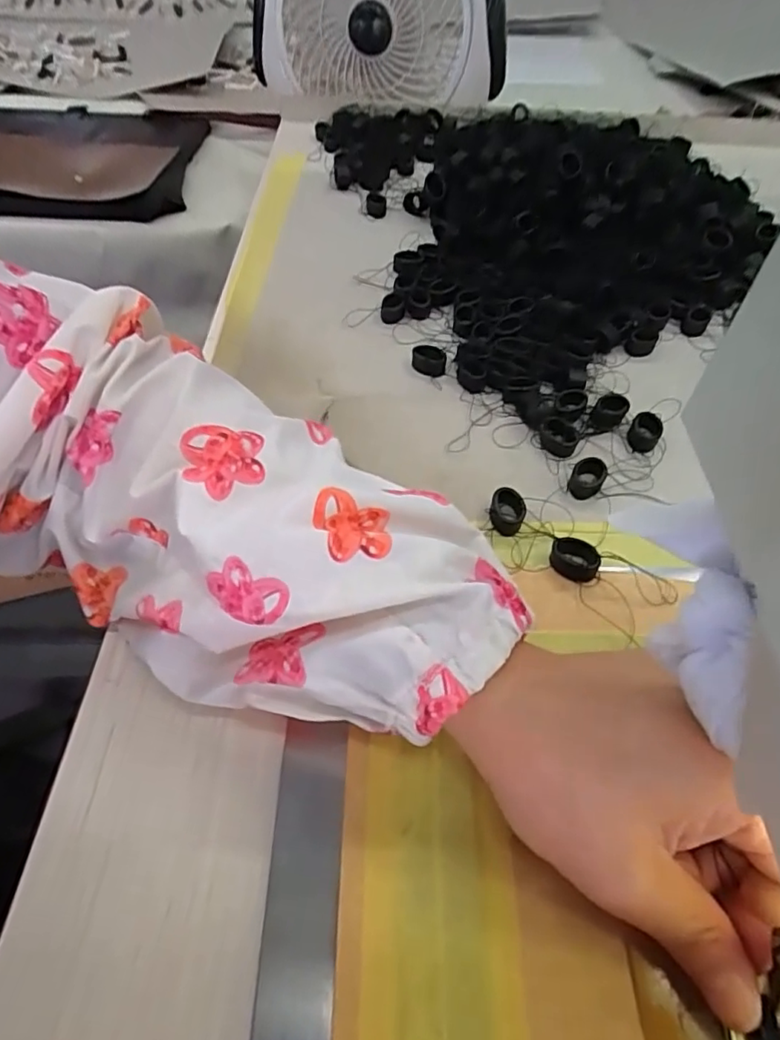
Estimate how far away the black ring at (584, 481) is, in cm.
27.9
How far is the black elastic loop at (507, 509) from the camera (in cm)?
26.4
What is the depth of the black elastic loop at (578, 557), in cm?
25.0
